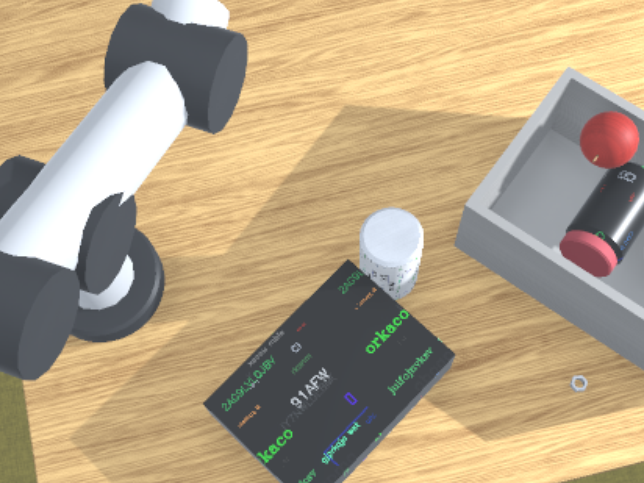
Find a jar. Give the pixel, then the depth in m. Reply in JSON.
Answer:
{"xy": [611, 219], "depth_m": 1.004}

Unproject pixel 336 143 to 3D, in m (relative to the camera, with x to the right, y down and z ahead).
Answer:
(0.018, -0.118, 1.167)

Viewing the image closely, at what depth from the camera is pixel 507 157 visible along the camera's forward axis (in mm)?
1020

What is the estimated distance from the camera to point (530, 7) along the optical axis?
122.5 centimetres

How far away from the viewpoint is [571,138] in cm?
114.8

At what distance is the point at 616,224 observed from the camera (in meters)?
1.003

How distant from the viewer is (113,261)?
0.949m

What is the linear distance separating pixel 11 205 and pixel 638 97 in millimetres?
738

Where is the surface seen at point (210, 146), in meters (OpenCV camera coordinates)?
(-0.135, -0.115, 1.171)

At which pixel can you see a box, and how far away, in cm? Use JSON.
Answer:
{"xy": [330, 385], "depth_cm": 99.6}

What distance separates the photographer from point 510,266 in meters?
1.057

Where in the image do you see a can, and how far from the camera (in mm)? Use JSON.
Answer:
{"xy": [391, 250], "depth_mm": 985}

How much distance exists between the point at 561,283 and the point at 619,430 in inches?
6.91

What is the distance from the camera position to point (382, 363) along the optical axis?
100.2cm

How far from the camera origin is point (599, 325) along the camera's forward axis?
103.3cm
